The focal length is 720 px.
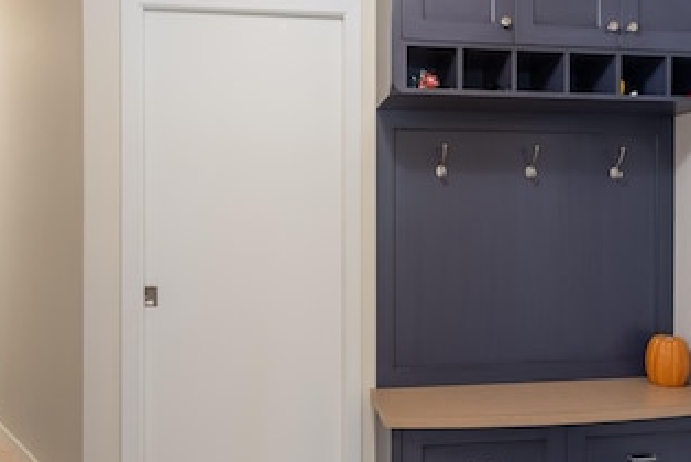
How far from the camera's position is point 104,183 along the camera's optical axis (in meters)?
2.76

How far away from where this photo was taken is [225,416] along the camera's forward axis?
2.87 meters

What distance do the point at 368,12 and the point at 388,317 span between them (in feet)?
3.99

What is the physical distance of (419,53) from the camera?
2727mm

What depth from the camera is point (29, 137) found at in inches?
132

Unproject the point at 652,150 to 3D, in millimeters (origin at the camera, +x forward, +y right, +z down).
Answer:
(2950, 1283, -336)

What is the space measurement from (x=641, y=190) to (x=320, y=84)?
1.40m

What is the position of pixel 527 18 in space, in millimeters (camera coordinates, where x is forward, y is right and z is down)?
(2541, 653, -761)

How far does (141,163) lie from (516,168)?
147 centimetres

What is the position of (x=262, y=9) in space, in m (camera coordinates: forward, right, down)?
(2.79, -0.32, -0.86)

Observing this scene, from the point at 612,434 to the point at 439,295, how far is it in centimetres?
82

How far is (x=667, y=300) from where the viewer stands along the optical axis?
2.98m

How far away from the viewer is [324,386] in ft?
9.58

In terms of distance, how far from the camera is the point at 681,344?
284cm

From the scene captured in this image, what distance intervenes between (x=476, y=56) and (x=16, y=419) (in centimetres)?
278

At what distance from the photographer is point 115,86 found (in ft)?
8.99

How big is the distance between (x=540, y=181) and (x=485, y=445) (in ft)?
3.52

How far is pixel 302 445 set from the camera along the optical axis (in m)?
2.91
